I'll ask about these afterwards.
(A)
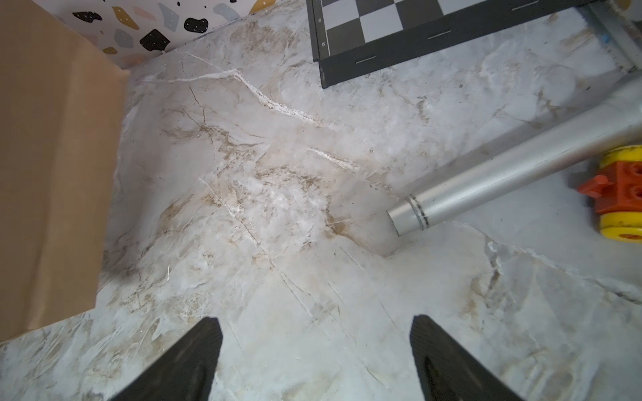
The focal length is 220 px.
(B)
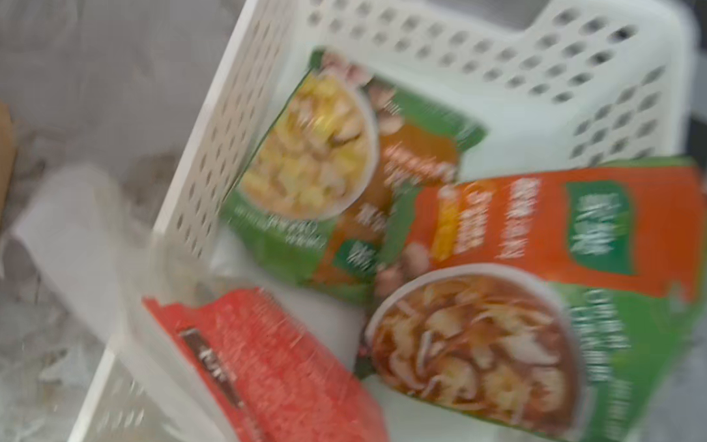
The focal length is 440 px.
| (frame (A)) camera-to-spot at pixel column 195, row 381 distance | 8 cm |
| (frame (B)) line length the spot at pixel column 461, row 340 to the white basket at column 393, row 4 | 19 cm |
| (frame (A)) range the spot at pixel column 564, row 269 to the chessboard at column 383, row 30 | 26 cm |
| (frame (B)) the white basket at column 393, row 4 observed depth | 29 cm |
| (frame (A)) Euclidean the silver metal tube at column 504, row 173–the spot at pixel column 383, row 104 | 14 cm |
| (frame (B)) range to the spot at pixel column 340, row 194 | 29 cm |
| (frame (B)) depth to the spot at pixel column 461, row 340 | 22 cm |
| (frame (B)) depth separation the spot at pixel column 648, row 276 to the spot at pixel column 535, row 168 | 12 cm |
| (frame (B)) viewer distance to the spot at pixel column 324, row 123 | 30 cm |
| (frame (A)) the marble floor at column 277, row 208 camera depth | 26 cm |
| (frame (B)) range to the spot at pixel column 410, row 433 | 25 cm |
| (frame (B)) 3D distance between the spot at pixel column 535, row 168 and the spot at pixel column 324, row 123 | 14 cm |
